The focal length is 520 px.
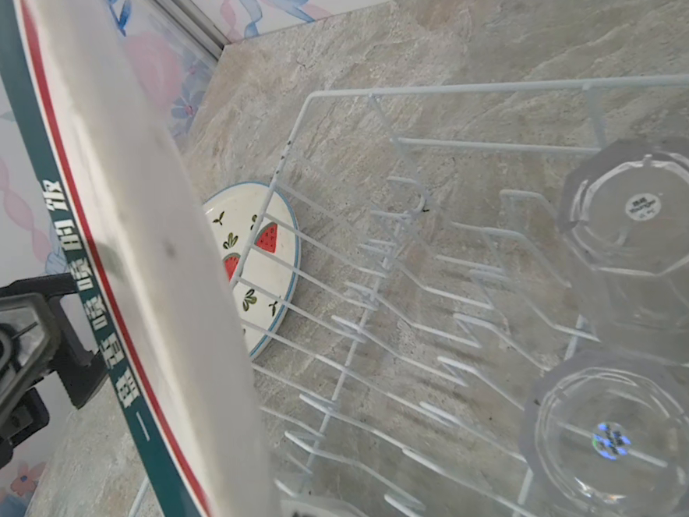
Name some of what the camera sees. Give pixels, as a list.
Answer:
- watermelon plate (256, 259)

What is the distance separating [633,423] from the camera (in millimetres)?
222

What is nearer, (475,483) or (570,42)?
(475,483)

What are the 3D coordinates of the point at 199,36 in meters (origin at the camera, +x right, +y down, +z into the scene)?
(-0.225, -0.317, 0.771)

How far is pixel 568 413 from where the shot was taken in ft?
0.771

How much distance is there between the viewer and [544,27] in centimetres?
46.4

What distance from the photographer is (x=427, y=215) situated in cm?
45.5

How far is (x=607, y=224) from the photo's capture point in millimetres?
256

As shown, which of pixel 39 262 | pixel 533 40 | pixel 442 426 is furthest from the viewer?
pixel 39 262

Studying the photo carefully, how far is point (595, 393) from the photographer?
0.765 ft

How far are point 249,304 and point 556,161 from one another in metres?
0.286

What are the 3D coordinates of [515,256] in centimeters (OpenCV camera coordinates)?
(11.9, -0.1, 39.8)

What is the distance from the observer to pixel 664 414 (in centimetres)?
21.8

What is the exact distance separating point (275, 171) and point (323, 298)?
0.177m

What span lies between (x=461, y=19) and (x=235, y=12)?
0.361 m

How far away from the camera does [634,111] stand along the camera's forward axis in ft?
1.291

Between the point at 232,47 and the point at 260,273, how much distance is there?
1.337ft
